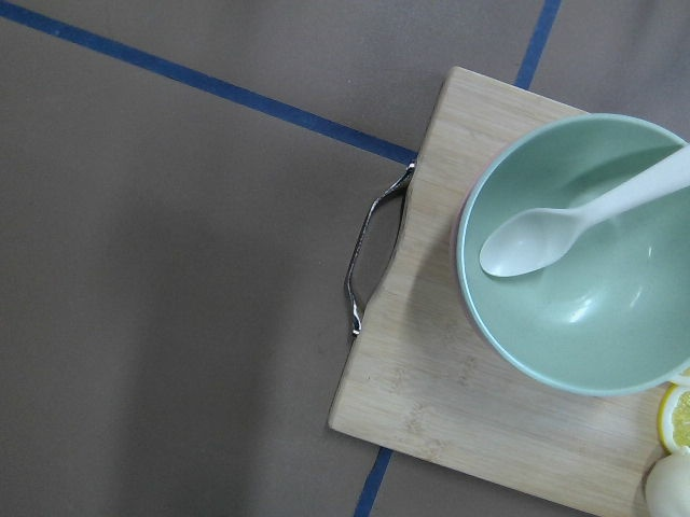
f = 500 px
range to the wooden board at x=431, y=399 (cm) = 31.4
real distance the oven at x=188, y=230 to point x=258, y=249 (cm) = not in this picture
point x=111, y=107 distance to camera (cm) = 31.2
